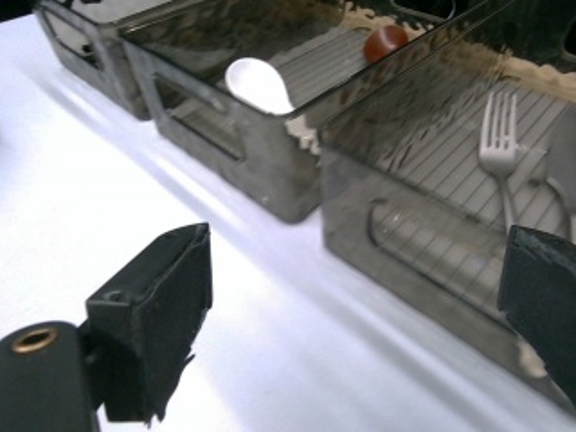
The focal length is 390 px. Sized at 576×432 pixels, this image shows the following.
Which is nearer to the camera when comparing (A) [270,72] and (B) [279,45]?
(A) [270,72]

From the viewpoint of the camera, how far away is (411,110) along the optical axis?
25.1 centimetres

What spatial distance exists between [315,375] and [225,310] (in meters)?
0.056

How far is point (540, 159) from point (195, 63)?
0.903 ft

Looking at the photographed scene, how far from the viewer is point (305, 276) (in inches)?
8.25

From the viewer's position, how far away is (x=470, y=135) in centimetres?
27.7

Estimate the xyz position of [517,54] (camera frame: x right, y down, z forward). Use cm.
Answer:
(19.3, -13.5, 31.4)

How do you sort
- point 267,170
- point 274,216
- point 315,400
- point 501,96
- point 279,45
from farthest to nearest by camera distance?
point 279,45 > point 501,96 > point 274,216 > point 267,170 > point 315,400

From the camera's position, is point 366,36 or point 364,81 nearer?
point 364,81

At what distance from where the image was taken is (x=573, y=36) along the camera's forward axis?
282 mm

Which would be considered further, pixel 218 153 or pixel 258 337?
pixel 218 153

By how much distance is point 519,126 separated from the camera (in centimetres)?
28.0

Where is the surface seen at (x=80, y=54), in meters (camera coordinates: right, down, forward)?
(-0.173, -0.135, 0.339)

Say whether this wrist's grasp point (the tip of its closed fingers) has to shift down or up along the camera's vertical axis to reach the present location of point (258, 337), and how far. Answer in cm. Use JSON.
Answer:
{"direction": "down", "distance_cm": 5.2}

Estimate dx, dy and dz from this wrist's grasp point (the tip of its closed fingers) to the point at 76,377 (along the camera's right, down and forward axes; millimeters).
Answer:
(-45, 15, -57)

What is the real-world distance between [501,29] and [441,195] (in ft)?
0.486

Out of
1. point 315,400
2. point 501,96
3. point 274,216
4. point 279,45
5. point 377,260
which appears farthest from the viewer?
point 279,45

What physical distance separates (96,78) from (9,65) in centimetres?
13.6

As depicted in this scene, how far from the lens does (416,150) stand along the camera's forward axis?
27.0cm

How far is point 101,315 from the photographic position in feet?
0.207

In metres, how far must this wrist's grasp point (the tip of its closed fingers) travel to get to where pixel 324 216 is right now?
0.088

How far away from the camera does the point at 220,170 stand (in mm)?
256

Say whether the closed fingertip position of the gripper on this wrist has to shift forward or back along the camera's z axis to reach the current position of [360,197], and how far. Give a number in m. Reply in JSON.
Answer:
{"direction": "forward", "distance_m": 0.057}

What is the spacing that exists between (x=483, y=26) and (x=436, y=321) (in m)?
0.207

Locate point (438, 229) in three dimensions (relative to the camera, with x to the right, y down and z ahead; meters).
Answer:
(0.057, 0.005, 0.145)

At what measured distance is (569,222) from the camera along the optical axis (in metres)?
0.217

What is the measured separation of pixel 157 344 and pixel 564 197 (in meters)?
0.254
